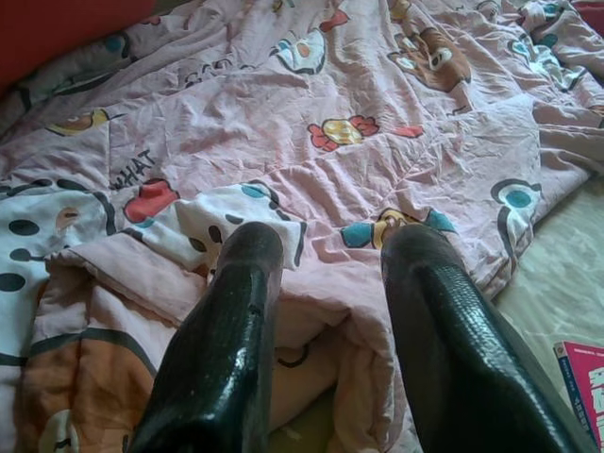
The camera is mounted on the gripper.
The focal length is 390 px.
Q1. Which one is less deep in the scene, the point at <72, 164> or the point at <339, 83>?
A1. point at <72, 164>

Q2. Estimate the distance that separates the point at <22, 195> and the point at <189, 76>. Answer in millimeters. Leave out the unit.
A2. 258

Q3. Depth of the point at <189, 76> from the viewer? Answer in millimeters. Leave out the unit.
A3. 505

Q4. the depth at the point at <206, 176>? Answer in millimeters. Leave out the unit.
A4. 407

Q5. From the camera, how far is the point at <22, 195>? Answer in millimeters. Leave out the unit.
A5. 345

